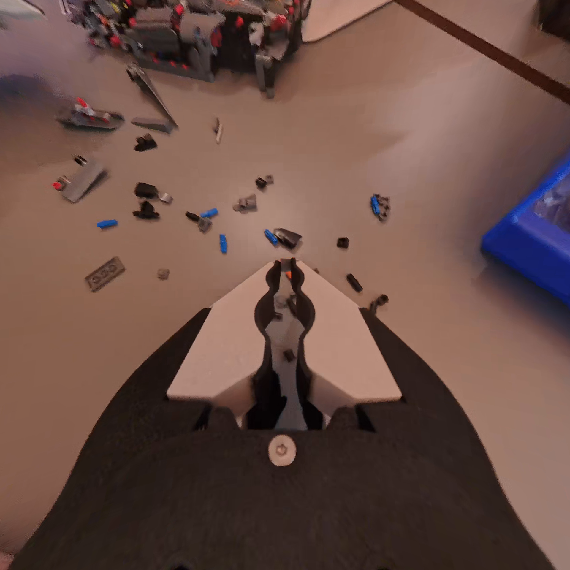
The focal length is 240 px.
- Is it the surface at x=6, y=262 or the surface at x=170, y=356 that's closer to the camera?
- When the surface at x=6, y=262 and the surface at x=170, y=356 are compared by distance to the camera, the closer is the surface at x=170, y=356.
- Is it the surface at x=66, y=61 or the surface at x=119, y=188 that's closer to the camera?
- When the surface at x=66, y=61 and the surface at x=119, y=188 are compared by distance to the camera, the closer is the surface at x=119, y=188.
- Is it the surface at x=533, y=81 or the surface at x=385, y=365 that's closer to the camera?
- When the surface at x=533, y=81 and the surface at x=385, y=365 are compared by distance to the camera, the closer is the surface at x=385, y=365.
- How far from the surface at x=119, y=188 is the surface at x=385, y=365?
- The distance separating the surface at x=385, y=365 and the surface at x=119, y=188 is roughly 0.282 m.
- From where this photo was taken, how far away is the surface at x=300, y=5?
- The depth at the surface at x=300, y=5 is 0.244 m.
